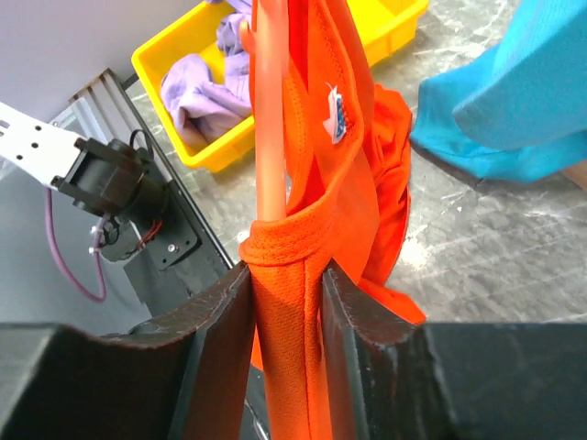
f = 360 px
Is the lilac cloth @ <204, 109> less than 200 mm from where the fingers end? Write 1 for yes and 0 for no.
Answer:
0
